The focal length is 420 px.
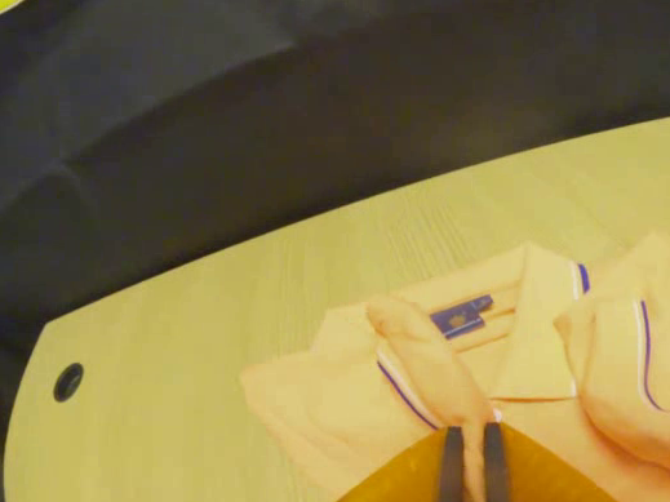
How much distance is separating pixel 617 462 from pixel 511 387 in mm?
71

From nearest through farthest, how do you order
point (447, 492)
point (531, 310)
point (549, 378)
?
point (447, 492)
point (549, 378)
point (531, 310)

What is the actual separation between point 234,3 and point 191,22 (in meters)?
0.050

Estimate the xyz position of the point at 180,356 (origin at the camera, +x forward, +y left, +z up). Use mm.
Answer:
(343, 145, -102)

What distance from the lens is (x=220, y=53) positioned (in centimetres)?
37.4

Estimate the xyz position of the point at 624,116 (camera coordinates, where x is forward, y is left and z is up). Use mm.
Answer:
(401, -349, 202)

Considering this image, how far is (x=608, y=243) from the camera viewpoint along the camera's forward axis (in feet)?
0.847

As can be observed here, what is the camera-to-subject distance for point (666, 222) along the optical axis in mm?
247

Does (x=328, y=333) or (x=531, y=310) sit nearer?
(x=531, y=310)

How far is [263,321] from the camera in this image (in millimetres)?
340

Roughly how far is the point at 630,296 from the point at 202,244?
0.446 metres

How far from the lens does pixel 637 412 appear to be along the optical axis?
0.414 ft

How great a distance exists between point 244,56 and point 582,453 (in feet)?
1.494

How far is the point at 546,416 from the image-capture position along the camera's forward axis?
0.169 metres

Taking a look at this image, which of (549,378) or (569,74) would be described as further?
(569,74)

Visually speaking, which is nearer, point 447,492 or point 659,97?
point 447,492

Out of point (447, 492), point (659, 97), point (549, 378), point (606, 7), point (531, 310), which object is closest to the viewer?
point (447, 492)

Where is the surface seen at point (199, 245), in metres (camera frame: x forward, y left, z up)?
(0.488, 0.168, 0.007)

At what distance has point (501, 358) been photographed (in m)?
0.206

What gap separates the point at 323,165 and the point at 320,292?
0.171 metres

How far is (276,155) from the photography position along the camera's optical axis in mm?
433

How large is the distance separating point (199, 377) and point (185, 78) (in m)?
0.324

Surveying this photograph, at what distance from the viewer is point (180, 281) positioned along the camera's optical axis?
455 mm
